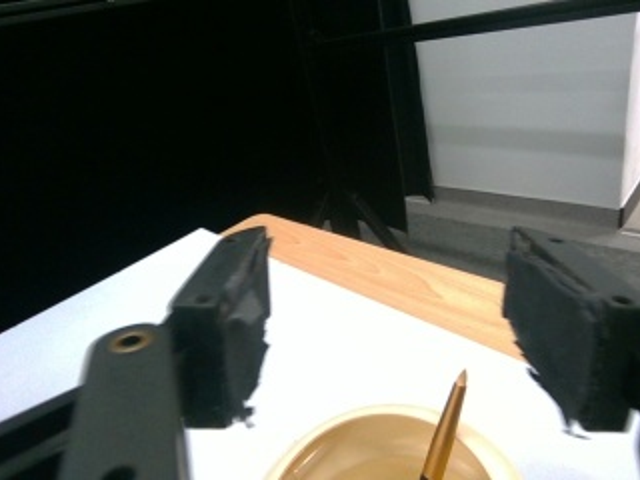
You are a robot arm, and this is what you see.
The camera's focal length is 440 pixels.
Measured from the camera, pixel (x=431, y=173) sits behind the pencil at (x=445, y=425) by 1.70 m.
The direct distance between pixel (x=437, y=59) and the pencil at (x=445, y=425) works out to 1.66 m.
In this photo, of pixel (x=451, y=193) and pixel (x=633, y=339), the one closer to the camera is pixel (x=633, y=339).
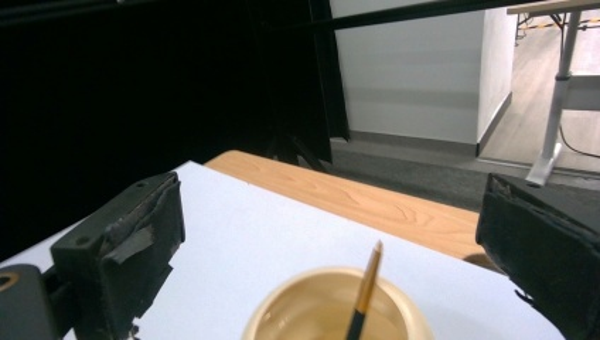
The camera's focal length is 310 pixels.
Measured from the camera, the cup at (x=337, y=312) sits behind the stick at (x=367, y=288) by 0.03 m.
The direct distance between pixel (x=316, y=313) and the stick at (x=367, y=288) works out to 0.05 m.
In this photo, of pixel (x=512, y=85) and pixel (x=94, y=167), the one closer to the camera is pixel (x=94, y=167).
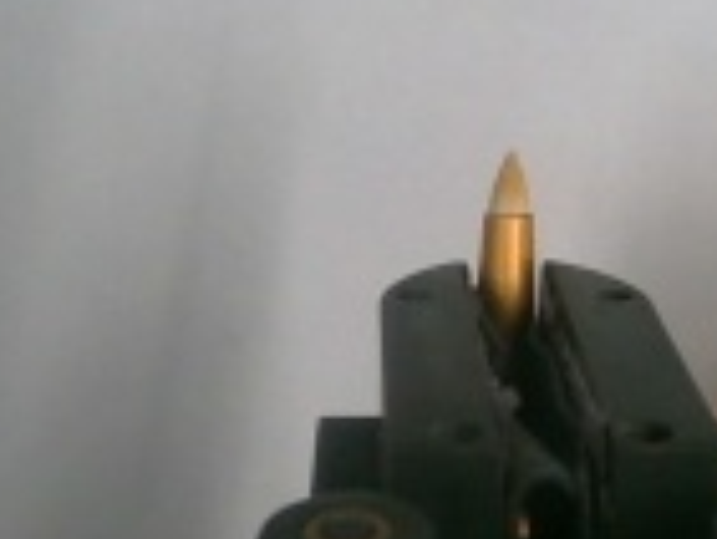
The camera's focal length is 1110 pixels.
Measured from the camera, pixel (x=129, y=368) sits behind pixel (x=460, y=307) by 0.09 m.
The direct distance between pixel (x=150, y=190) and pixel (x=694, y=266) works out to 0.11 m.
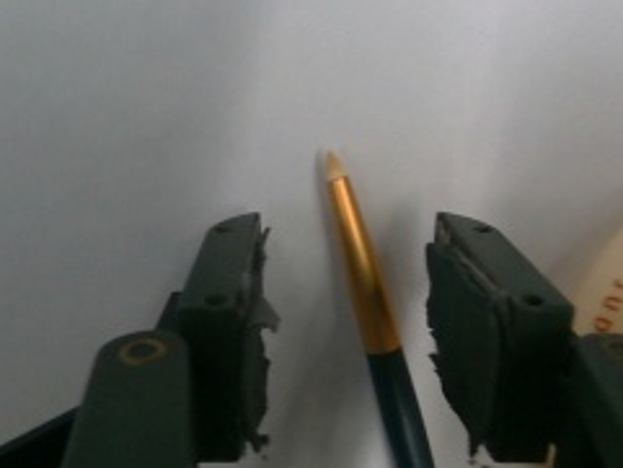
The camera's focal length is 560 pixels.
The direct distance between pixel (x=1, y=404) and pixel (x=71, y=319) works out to 0.02 m.
